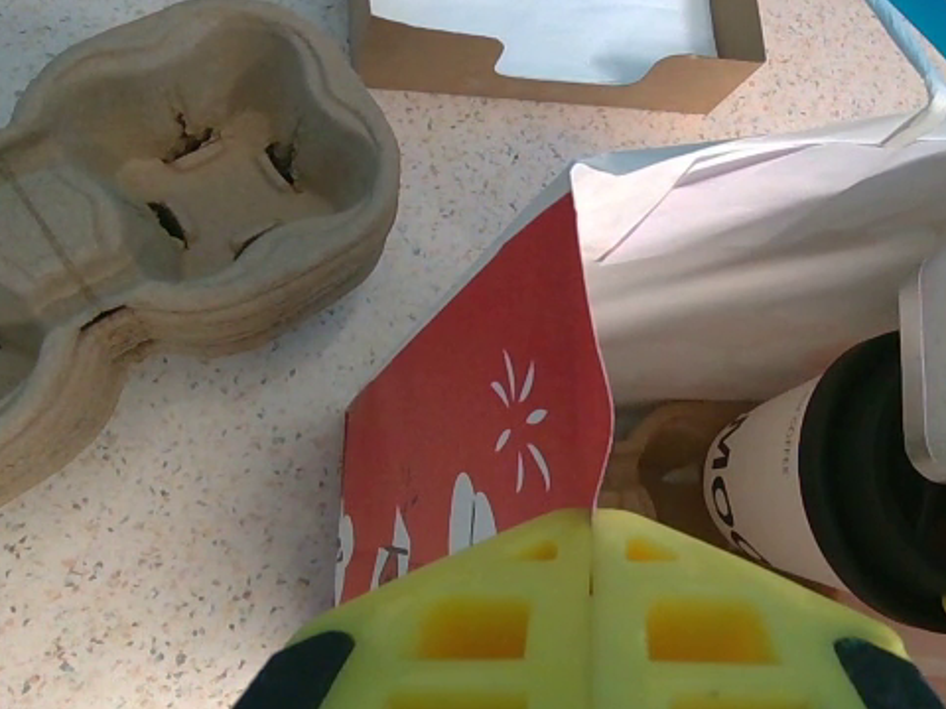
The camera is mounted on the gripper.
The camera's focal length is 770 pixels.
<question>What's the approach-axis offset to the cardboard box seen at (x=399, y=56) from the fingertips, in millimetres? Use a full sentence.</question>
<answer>Along the tool axis, the cardboard box seen at (x=399, y=56) sits beyond the tool tip by 287 millimetres.</answer>
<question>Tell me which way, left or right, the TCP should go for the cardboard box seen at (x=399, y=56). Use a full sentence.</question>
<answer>The lateral correction needed for the cardboard box seen at (x=399, y=56) is to the left.</answer>
